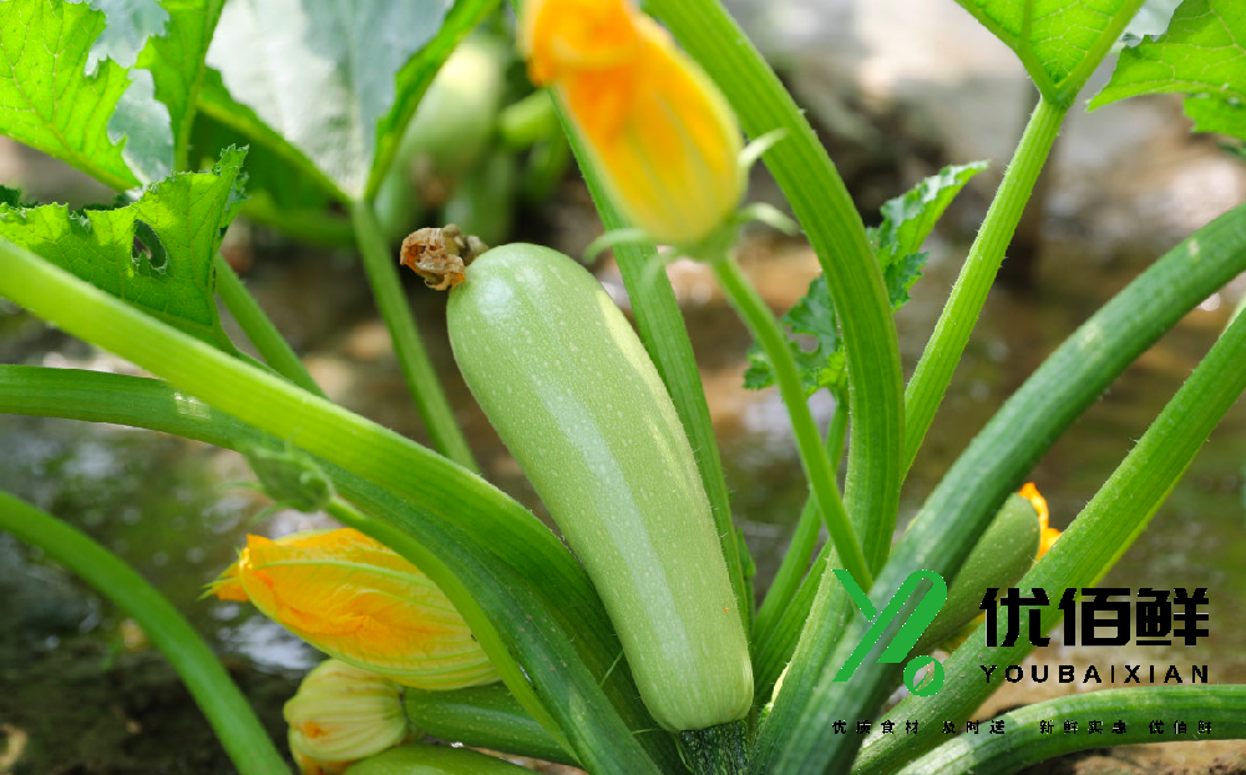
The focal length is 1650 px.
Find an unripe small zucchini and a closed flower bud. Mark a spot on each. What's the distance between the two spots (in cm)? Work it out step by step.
Unripe small zucchini: pixel (606, 472), depth ≈ 57.5 cm
Closed flower bud: pixel (359, 606), depth ≈ 60.0 cm
Difference across the image ≈ 10.3 cm
Depth difference = 60.0 − 57.5 = 2.5 cm
Total distance = √(difference across the image² + depth difference²) = √(10.3² + 2.5²) = 10.6 cm
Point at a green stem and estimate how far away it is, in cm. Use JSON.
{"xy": [978, 273], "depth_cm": 59.6}
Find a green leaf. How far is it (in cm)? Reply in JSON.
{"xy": [896, 277], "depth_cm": 62.6}
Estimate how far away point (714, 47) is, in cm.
49.4
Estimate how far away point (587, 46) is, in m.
0.43
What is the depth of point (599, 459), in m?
0.58
